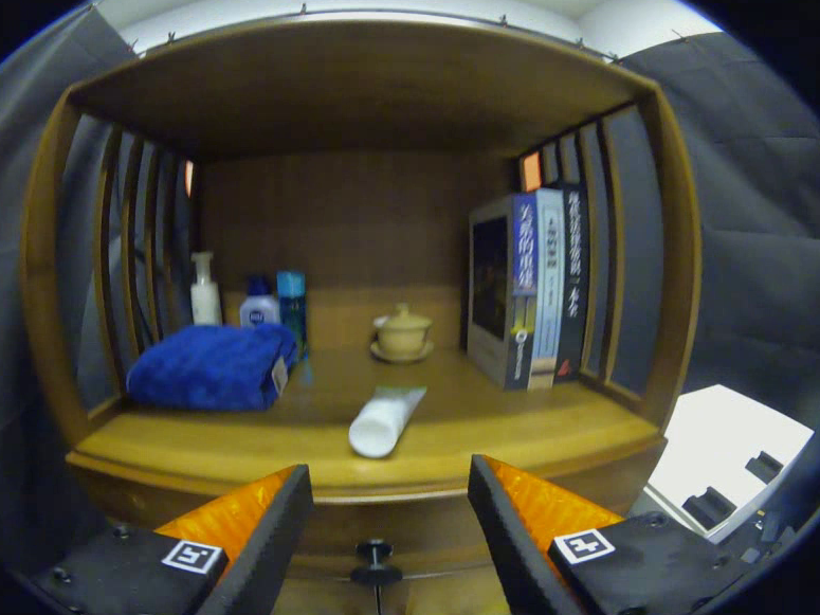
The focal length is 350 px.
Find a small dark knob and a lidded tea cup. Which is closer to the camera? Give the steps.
Small dark knob: at (374, 549), depth ≈ 21.4 cm
Lidded tea cup: at (403, 335), depth ≈ 46.8 cm
Compare the depths: 21.4 < 46.8
Closer to the camera: small dark knob
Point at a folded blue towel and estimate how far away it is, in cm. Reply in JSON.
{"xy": [214, 366], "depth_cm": 31.7}
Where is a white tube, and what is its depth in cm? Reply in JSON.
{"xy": [384, 419], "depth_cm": 24.1}
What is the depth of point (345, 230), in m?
0.528
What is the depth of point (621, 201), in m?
0.284
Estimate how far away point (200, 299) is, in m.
0.472
